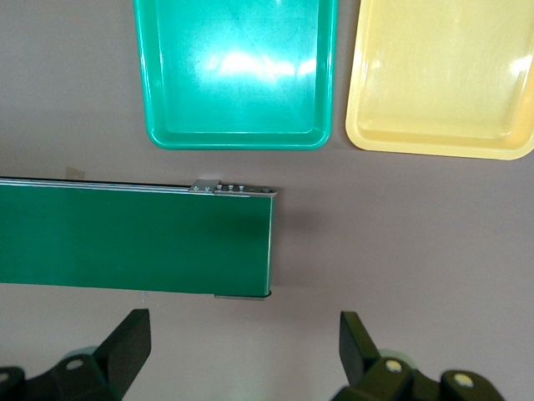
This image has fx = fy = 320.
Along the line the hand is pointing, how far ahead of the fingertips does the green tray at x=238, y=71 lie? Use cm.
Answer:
Roughly 30.0 cm.
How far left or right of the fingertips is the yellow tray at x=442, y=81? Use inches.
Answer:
Best guess: 9.8 in right.
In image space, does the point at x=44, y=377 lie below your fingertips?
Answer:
Yes.
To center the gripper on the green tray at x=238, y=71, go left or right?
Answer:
Confirmed: left.
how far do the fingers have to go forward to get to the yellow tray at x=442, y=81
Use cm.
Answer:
29.2 cm or so.
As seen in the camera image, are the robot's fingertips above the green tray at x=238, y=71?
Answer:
No.
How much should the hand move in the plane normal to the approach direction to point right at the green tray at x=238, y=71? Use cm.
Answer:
Shift 2.8 cm left and 20.4 cm up.
